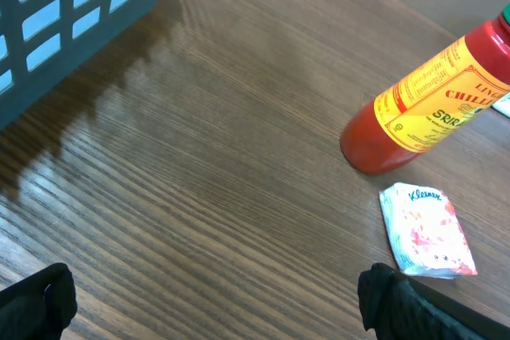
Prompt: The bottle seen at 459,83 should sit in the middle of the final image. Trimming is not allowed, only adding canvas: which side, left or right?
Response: Right

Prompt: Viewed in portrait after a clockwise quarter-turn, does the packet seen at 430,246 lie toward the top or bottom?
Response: Bottom

